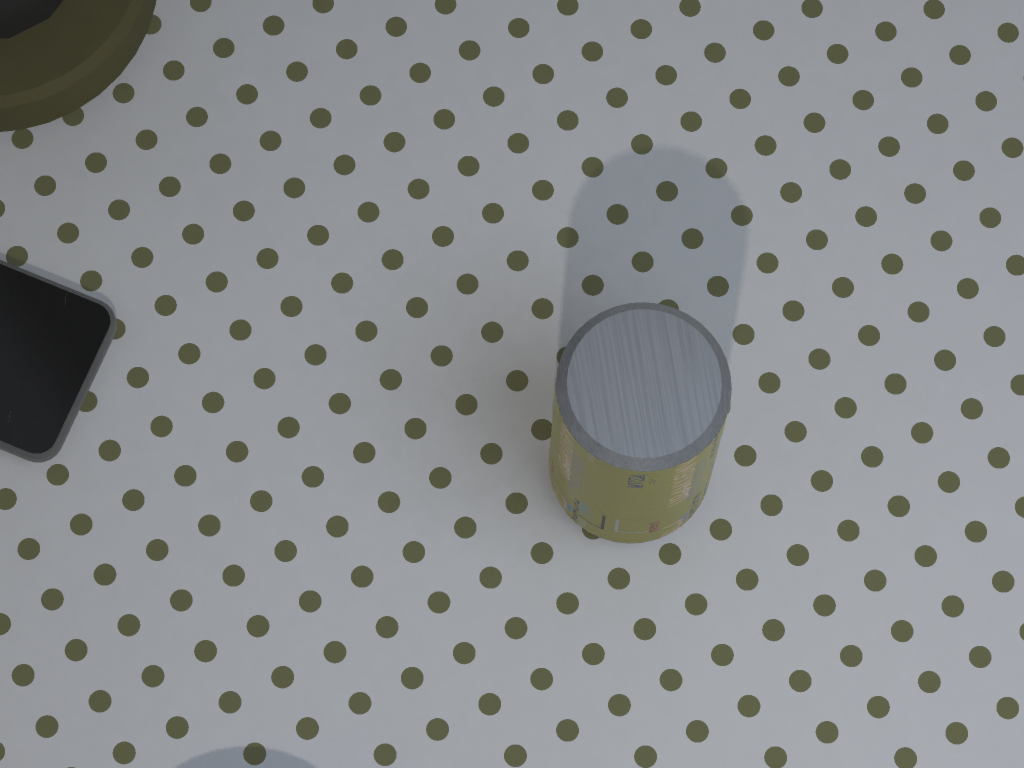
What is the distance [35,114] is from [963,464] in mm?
408

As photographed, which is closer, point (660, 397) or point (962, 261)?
point (660, 397)

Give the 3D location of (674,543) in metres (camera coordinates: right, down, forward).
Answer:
(0.066, 0.065, 1.409)

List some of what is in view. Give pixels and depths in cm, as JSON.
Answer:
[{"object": "can", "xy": [637, 421], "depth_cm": 129.7}]

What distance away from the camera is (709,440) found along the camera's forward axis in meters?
1.298

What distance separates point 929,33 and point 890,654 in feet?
0.882

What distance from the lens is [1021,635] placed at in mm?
1401

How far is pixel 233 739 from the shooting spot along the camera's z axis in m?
1.384

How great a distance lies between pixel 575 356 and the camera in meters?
1.303

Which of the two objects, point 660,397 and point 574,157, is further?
point 574,157

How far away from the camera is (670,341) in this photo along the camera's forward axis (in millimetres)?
1306

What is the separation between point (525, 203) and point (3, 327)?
22.1 cm

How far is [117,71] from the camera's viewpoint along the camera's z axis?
1453mm

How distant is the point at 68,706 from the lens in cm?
138.7

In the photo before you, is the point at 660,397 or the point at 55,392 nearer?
the point at 660,397

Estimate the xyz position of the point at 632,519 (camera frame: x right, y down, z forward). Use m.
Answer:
(0.047, 0.053, 1.366)

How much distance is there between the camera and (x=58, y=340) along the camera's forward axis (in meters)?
1.421

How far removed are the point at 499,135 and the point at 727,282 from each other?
0.114 m
